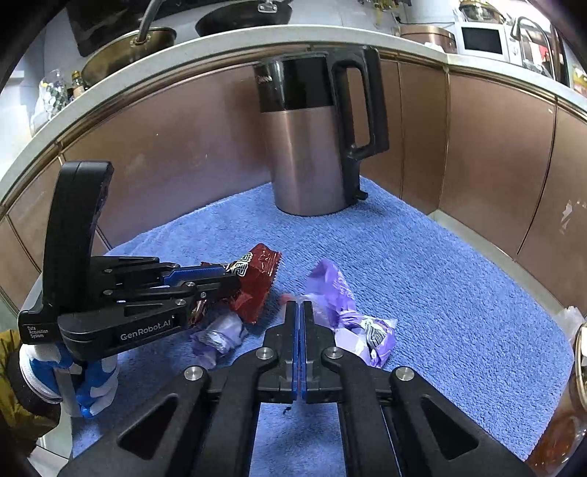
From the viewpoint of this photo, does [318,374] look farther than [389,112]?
No

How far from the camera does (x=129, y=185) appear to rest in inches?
13.07

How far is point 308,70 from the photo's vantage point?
207 mm

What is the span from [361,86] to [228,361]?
602 mm

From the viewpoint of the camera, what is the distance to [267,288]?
0.182 metres

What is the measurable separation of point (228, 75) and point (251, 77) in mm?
44

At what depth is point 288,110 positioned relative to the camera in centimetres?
24.5

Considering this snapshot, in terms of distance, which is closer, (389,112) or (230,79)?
(230,79)

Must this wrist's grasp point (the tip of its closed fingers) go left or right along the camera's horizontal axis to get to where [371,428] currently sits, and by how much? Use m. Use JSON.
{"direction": "right", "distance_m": 0.018}

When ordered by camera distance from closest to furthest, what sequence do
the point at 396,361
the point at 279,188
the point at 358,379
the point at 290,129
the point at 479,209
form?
1. the point at 358,379
2. the point at 396,361
3. the point at 290,129
4. the point at 279,188
5. the point at 479,209

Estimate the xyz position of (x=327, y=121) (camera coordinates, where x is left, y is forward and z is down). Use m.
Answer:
(-0.037, 0.250, -0.162)

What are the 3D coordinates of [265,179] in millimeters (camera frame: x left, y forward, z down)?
(70, 468, -151)

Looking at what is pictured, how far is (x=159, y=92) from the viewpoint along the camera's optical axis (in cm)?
26.8

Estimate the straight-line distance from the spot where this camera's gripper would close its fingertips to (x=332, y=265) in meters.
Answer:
0.063

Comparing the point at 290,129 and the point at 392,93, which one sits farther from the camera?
the point at 392,93

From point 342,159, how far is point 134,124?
0.366 meters

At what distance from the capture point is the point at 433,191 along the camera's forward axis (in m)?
0.791

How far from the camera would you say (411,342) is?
165 mm

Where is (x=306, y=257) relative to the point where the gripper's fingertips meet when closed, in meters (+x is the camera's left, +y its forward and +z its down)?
(-0.008, 0.138, -0.029)

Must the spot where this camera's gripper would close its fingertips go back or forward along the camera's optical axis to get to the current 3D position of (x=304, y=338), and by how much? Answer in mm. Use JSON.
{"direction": "back", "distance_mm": 32}

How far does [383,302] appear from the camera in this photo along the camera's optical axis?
202 mm

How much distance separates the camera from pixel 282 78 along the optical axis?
0.218 meters

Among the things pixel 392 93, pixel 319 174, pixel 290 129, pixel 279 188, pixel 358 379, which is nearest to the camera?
pixel 358 379

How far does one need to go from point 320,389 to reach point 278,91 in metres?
0.297

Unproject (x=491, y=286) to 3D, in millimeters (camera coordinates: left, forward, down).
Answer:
(-214, 181, 40)

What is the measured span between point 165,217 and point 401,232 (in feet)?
1.407

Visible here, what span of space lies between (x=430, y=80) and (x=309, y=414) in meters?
0.874
